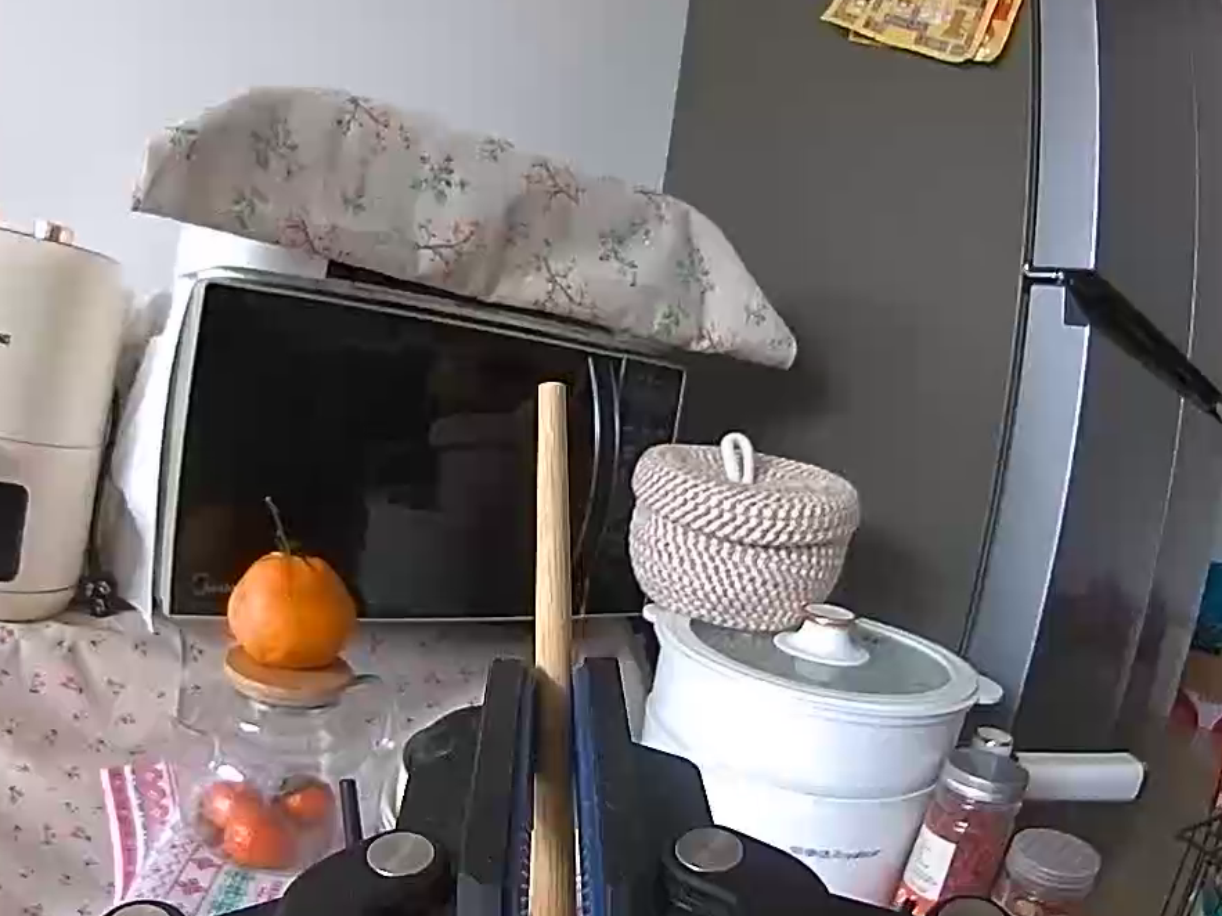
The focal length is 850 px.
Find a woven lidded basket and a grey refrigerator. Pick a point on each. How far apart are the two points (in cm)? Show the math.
Woven lidded basket: at (742, 525), depth ≈ 56.4 cm
Grey refrigerator: at (970, 227), depth ≈ 77.3 cm
Offset in the image plane ≈ 41.3 cm
Depth offset = 77.3 - 56.4 = 20.9 cm
Straight-line distance = sqrt(offset in the image plane^2 + depth offset^2) = sqrt(41.3^2 + 20.9^2) = 46.3 cm
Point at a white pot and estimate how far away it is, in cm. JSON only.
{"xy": [811, 725], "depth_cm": 47.9}
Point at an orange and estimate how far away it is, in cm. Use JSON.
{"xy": [292, 610], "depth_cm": 50.6}
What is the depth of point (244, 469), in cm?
59.7
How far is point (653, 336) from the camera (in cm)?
77.0
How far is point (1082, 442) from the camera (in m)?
0.688
